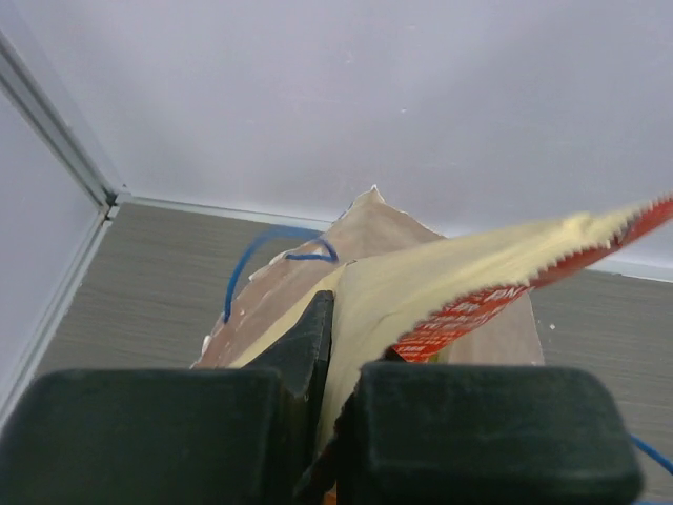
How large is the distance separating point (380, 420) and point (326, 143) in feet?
1.751

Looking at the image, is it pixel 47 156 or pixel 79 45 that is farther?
pixel 47 156

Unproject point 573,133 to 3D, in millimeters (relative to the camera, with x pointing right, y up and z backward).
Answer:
(275, 140, -472)

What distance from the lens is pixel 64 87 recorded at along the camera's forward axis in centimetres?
52.3

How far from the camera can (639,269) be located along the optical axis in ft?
2.125

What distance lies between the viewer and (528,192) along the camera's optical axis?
0.565m

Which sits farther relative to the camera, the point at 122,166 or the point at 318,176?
the point at 122,166

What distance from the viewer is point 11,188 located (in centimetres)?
54.0

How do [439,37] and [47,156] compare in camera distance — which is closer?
[439,37]

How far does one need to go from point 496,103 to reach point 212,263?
454mm

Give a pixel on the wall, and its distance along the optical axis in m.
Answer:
(317,85), 0.467 m

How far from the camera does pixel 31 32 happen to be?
0.459 metres

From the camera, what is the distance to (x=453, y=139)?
506 mm

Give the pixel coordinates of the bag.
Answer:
(370,223)

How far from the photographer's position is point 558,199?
1.864ft

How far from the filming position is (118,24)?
43.6cm

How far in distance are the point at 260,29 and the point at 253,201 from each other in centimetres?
29.8

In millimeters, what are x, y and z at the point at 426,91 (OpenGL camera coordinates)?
(99, 181, -454)

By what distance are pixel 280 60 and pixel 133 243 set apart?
0.389 m
